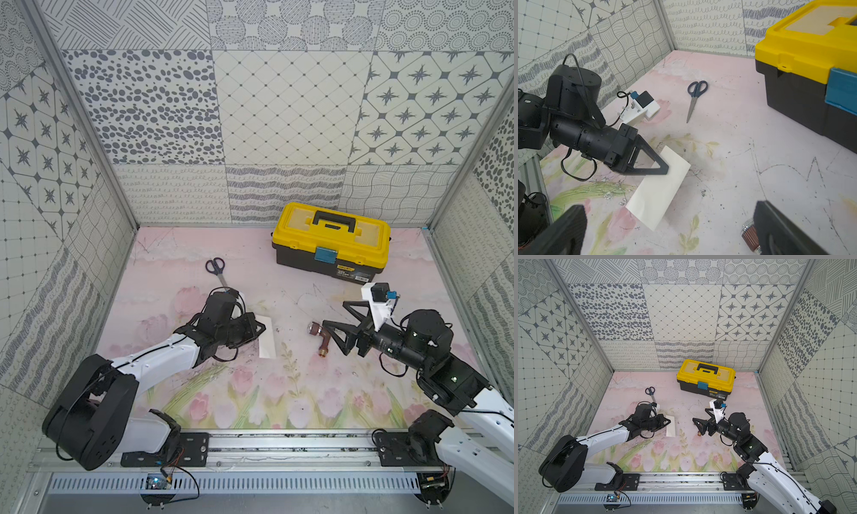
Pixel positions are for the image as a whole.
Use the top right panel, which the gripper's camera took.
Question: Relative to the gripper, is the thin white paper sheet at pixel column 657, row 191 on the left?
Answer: yes

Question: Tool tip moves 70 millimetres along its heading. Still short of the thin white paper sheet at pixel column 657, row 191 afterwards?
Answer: yes

